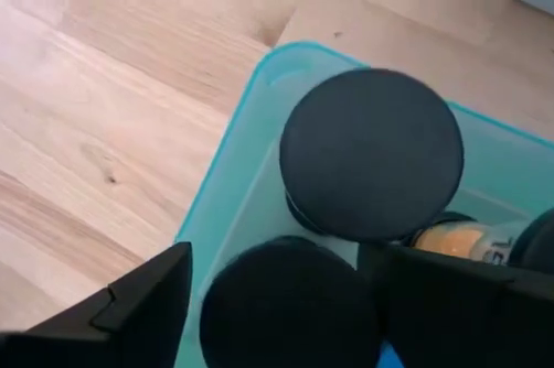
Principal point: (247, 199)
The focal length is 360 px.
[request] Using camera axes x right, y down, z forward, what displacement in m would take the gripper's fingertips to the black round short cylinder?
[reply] -0.001, 0.011, -0.025
